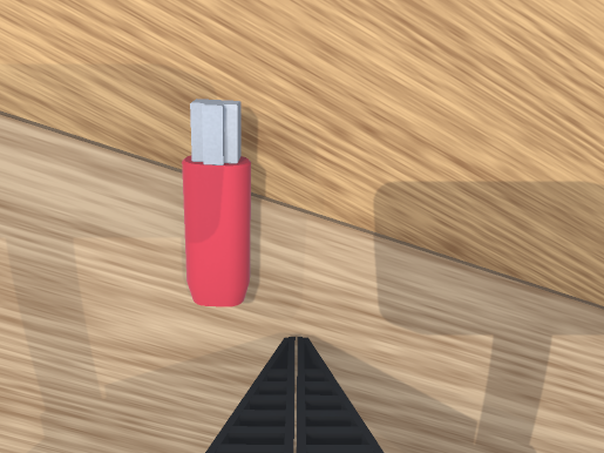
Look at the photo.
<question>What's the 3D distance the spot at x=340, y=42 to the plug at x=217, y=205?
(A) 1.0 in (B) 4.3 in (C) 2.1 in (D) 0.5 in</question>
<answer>C</answer>
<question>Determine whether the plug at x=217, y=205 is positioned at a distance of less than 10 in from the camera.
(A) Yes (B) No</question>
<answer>A</answer>
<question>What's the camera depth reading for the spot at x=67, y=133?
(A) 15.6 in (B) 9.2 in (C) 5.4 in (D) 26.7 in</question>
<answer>C</answer>
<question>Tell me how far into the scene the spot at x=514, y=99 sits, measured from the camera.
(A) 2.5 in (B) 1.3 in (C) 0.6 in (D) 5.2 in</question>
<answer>D</answer>
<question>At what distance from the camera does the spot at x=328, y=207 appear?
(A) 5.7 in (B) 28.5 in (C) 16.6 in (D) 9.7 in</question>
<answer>A</answer>
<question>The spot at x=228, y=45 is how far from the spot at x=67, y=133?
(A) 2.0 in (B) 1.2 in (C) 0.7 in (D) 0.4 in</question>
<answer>A</answer>
